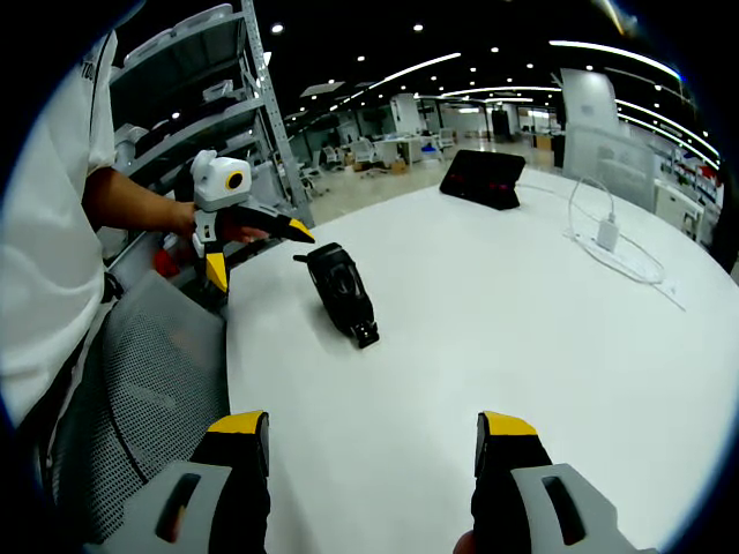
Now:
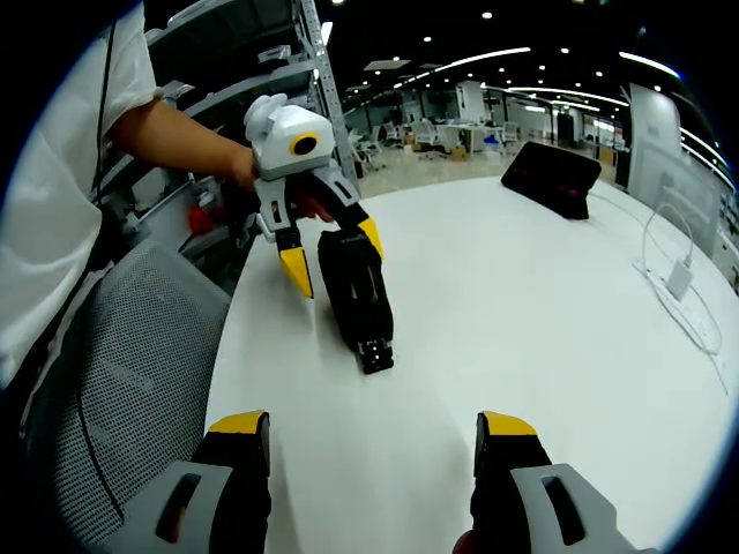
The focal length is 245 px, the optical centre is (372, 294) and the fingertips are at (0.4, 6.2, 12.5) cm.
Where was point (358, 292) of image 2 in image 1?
[347, 287]
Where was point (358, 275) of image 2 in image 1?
[344, 275]
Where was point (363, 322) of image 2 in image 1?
[350, 312]
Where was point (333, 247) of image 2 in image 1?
[318, 261]
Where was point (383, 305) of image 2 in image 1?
[364, 297]
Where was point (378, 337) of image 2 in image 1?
[364, 320]
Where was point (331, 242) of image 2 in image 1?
[317, 257]
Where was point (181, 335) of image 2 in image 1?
[190, 356]
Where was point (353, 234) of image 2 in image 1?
[332, 248]
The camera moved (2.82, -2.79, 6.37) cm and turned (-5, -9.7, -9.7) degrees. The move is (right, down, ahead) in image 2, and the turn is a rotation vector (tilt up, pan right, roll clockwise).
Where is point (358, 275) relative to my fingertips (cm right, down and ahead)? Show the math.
Same point in image 1: (344, 275)
Lens distortion: small
With the camera's turn undone = (344, 275) rotated by (5, 9.7, 9.7) degrees = (391, 252)
Parallax in x = 391 - 358 = 33 px
Pixels from centre = 391 - 372 = 19 px
Depth = (focal length × move right - pixels from centre × move ahead) / parallax = (245 × 2.82 - 19 × 6.37) / 33 = (690.9 - 121.03) / 33 = 569.87 / 33 = 17.3 cm
Right of the camera = (x - centre x) × depth / focal length = (358 - 372) × 17.3 / 245 = -1.0 cm
Down from the camera = (y - centre y) × depth / focal length = (275 - 294) × 17.3 / 245 = -1.3 cm
From the fingertips = (right, down, depth) - fingertips = (-1.0, -1.3, 17.3) - (0.4, 6.2, 12.5) = (-1.4, -7.5, 4.8) cm
Between the fingers? no
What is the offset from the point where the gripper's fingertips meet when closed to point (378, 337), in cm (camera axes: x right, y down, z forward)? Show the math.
Same point in image 1: (364, 320)
Lens distortion: small
With the camera's turn undone = (364, 320) rotated by (5, 9.7, 9.7) degrees = (403, 300)
Parallax in y = 300 - 337 = -37 px
Pixels from centre = 300 - 294 = 6 px
Depth = (focal length × move down - pixels from centre × move ahead) / parallax = (245 × (-2.79) - 6 × 6.37) / (-37) = (-683.55 - 38.22) / (-37) = -721.77 / (-37) = 19.5 cm
Right of the camera = (x - centre x) × depth / focal length = (378 - 372) × 19.5 / 245 = 0.5 cm
Down from the camera = (y - centre y) × depth / focal length = (337 - 294) × 19.5 / 245 = 3.4 cm
From the fingertips = (right, down, depth) - fingertips = (0.5, 3.4, 19.5) - (0.4, 6.2, 12.5) = (0.1, -2.8, 7.0) cm
Between the fingers? no
